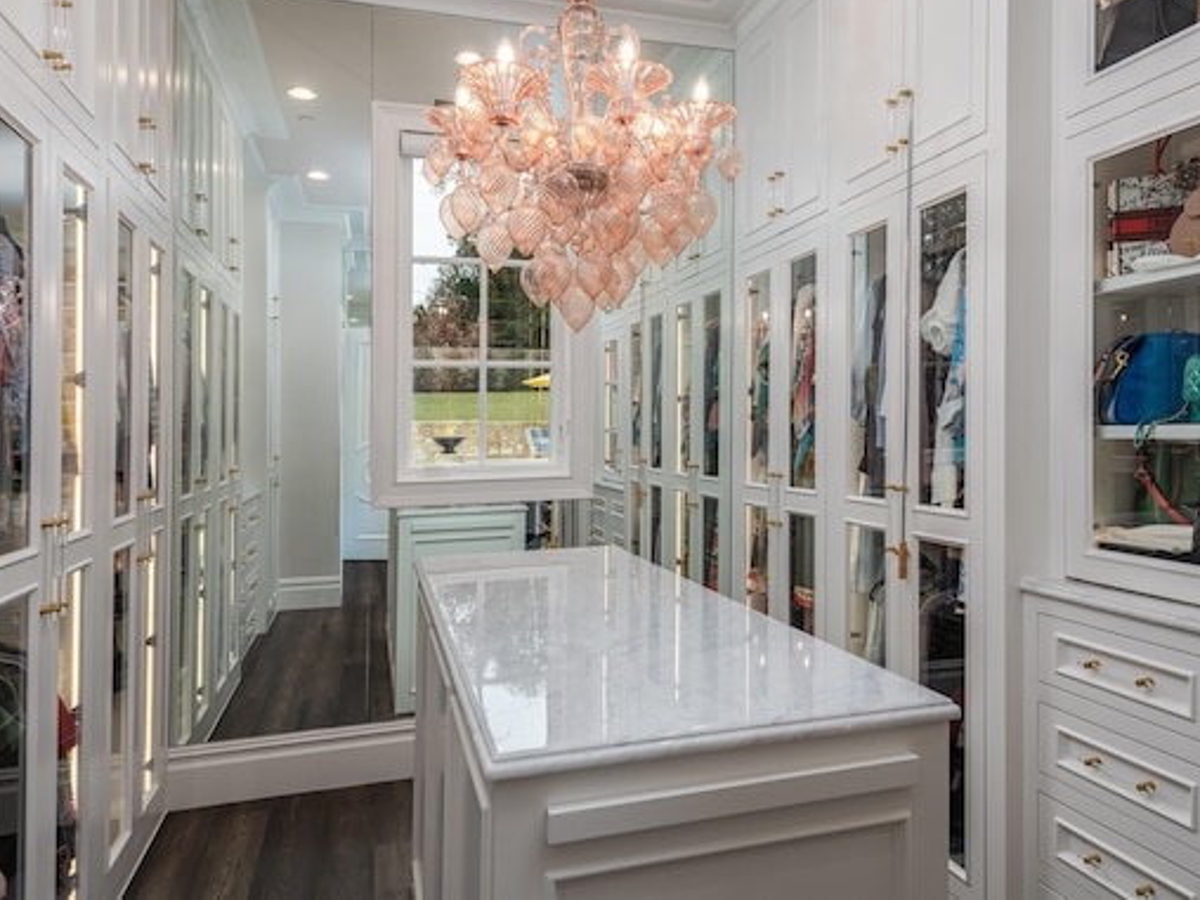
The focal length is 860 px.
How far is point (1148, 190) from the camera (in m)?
1.879
